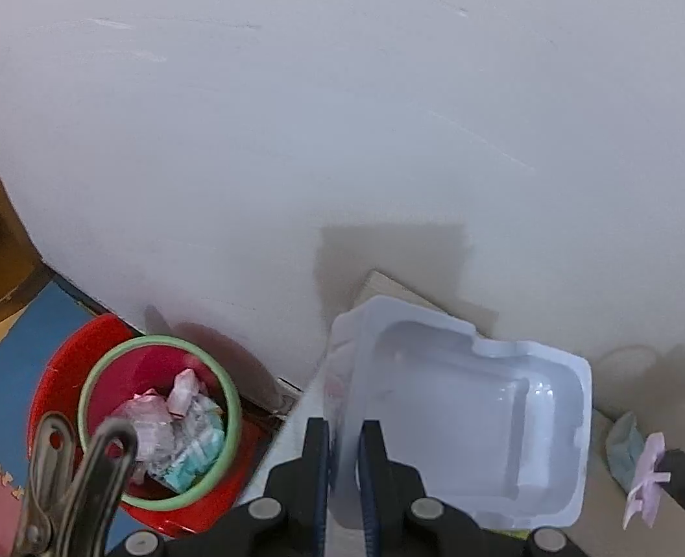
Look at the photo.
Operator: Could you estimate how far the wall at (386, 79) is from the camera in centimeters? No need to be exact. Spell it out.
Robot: Twenty-three centimetres
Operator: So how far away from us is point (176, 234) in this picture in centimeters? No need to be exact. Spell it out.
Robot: Forty-seven centimetres
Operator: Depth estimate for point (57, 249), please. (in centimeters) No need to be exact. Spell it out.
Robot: Seventy-five centimetres
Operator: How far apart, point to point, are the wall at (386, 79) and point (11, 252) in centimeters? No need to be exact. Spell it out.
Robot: One hundred eighteen centimetres
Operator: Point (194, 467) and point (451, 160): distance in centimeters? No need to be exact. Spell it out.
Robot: Forty-nine centimetres
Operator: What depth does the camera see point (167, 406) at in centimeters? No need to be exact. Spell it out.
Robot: Fifty-six centimetres
